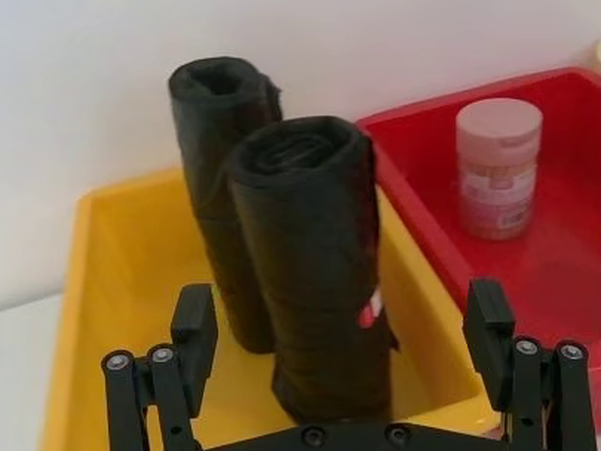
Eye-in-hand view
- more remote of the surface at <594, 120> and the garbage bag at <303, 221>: the surface at <594, 120>
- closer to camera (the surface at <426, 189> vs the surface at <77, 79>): the surface at <77, 79>
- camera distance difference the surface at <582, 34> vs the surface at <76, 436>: 20.8 cm
